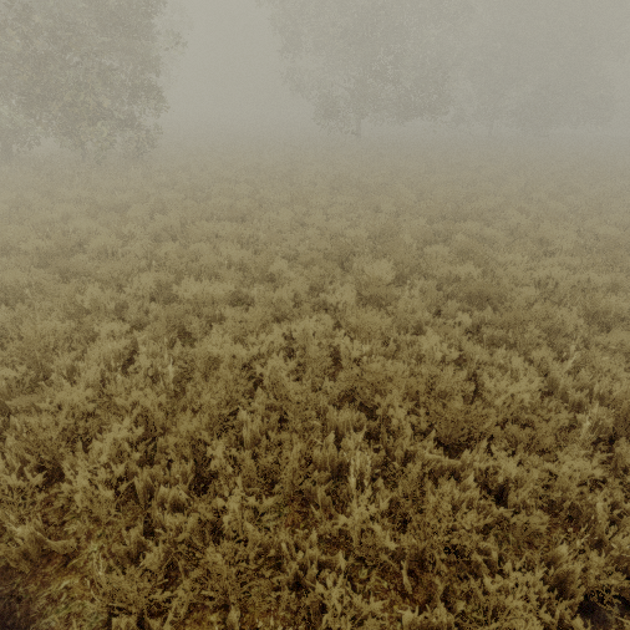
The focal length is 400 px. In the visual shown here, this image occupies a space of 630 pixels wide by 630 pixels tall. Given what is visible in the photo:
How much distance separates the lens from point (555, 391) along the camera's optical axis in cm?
550

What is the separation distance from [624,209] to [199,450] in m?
16.8

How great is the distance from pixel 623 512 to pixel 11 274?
917 centimetres

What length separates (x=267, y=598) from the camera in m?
2.80

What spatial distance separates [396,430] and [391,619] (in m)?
1.85

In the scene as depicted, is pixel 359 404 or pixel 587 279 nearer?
pixel 359 404

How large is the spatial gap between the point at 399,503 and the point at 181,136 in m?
34.7

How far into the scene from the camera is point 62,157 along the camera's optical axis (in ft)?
61.6

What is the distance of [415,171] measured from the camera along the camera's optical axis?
64.7 feet

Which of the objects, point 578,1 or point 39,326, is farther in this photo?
point 578,1

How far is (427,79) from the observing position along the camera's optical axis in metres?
27.9

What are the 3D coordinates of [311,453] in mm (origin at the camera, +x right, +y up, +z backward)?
(-37, -1396, -3905)

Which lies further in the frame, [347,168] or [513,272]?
[347,168]

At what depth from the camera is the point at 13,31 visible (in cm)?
1309

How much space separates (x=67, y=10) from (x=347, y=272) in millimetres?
13394

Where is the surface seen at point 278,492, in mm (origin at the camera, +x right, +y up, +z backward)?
(-375, -1792, -3901)

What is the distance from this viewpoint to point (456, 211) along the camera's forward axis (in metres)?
12.7

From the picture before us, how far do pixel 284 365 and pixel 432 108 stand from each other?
3123cm

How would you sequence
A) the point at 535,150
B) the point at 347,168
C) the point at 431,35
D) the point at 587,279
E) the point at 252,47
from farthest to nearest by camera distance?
the point at 252,47, the point at 535,150, the point at 431,35, the point at 347,168, the point at 587,279

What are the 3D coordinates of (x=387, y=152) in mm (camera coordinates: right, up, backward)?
(5009, 11197, -28536)

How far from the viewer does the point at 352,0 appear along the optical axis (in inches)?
1084

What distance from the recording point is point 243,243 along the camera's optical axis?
10.1 metres

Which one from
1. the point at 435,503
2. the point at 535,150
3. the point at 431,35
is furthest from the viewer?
the point at 535,150
